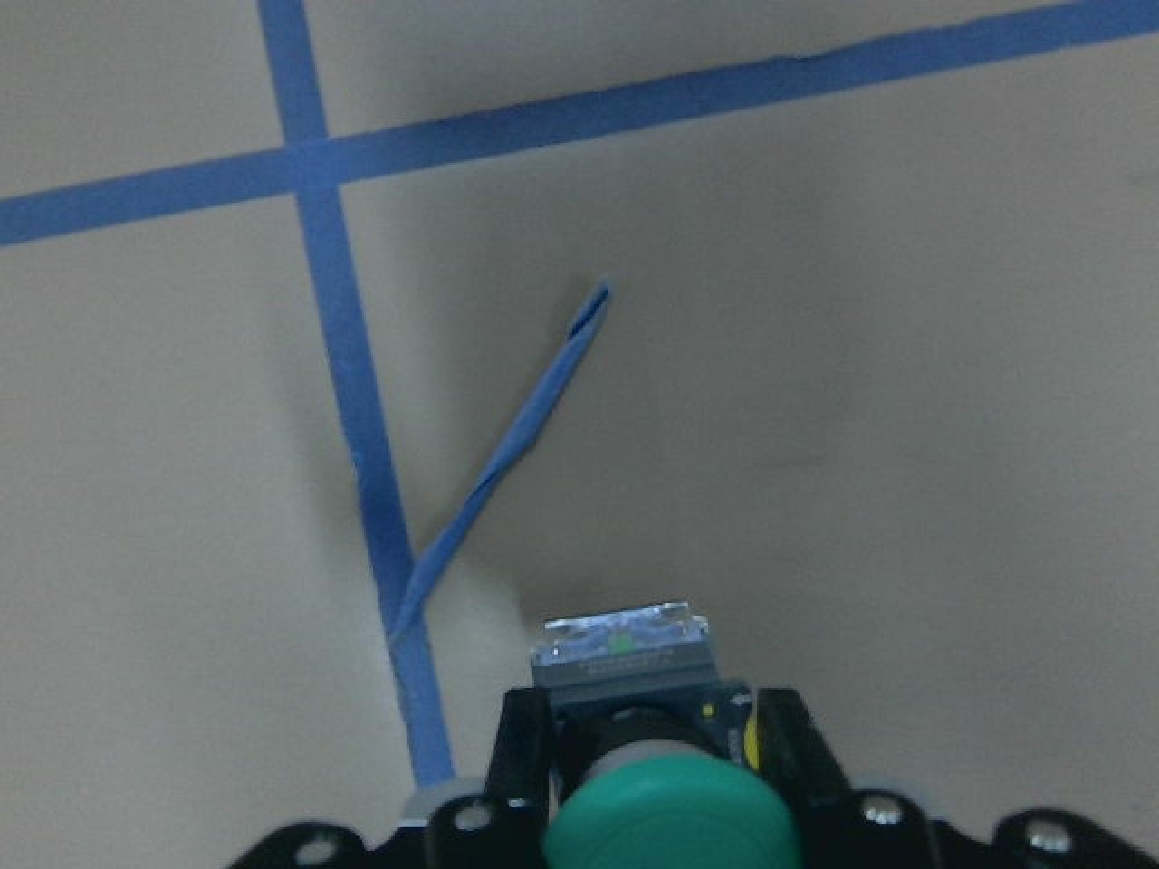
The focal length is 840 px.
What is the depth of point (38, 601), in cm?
19.6
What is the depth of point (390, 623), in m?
0.198
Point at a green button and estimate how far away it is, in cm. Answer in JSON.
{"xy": [669, 821], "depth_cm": 11.1}
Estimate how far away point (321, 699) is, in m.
0.200
